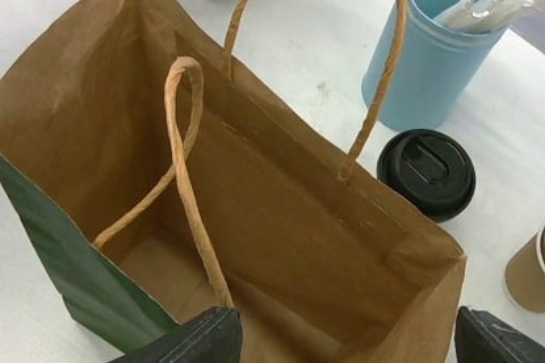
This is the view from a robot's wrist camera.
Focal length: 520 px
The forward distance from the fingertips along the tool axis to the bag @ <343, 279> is 4 in.
